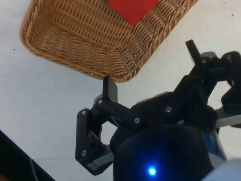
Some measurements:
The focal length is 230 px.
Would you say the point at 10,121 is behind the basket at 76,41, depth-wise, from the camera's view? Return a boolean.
True

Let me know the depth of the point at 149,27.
The point at 149,27 sits about 0.361 m away.

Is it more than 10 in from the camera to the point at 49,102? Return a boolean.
True

